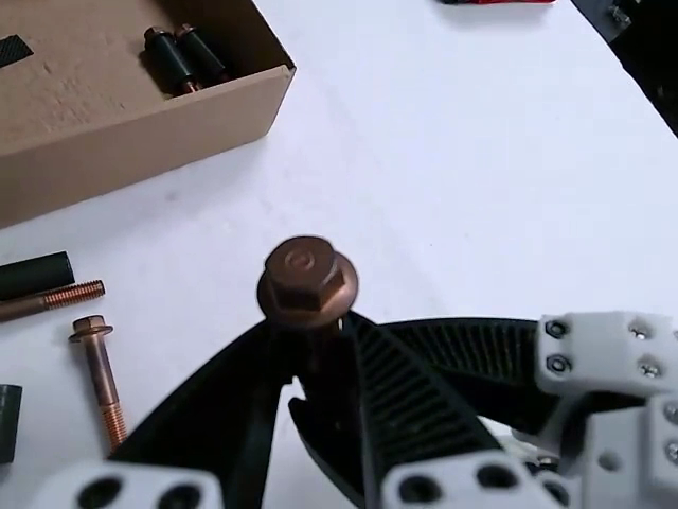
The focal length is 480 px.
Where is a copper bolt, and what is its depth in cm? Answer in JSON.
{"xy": [307, 279], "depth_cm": 10.1}
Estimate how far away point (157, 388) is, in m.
0.253
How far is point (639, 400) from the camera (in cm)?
11.2
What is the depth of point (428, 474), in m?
0.074
